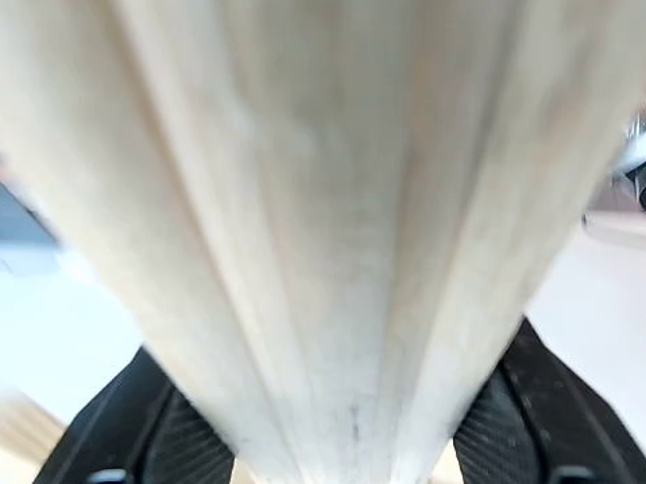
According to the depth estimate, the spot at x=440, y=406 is 6.3 centimeters from the camera.
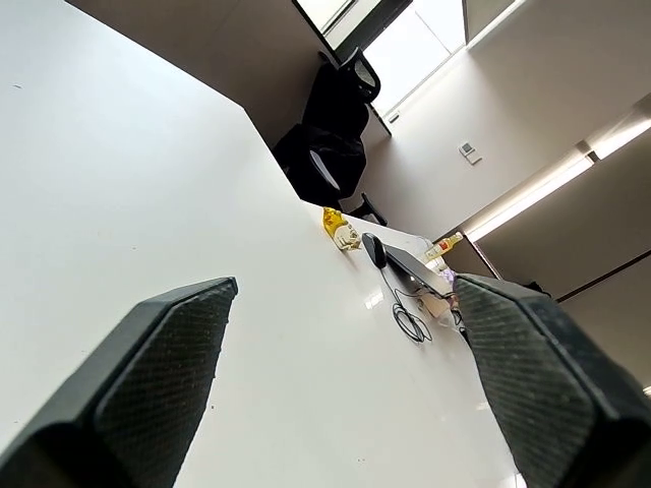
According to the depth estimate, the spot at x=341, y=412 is 32.0 centimeters from the camera.
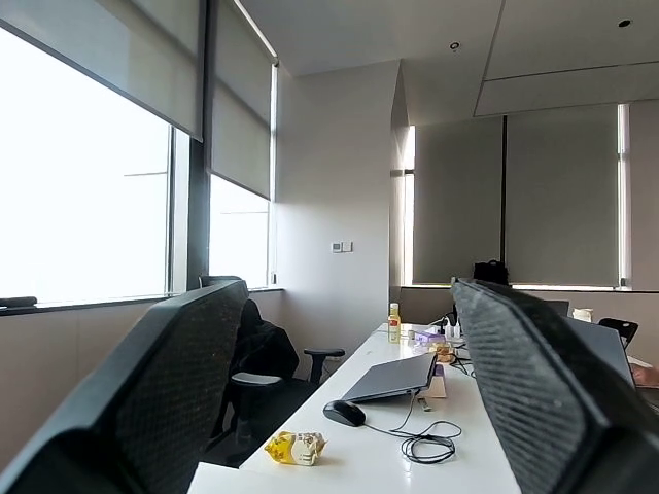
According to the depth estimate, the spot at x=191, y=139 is 168.1 centimeters from the camera.
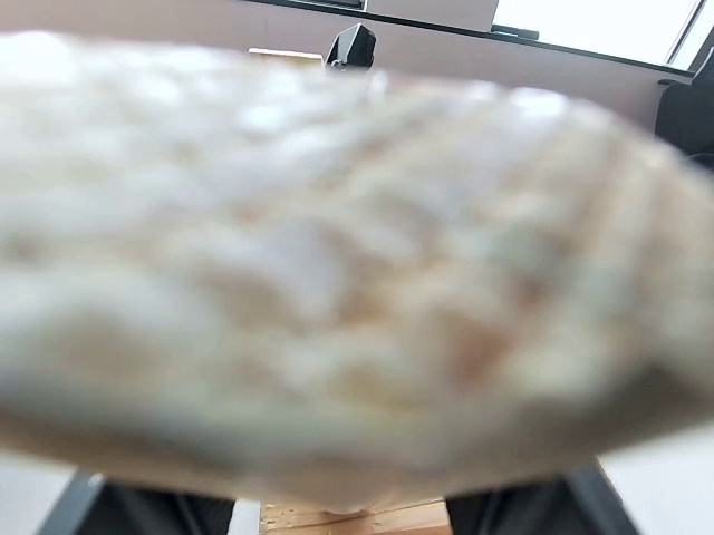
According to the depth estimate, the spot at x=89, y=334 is 5.3 centimeters from the camera.
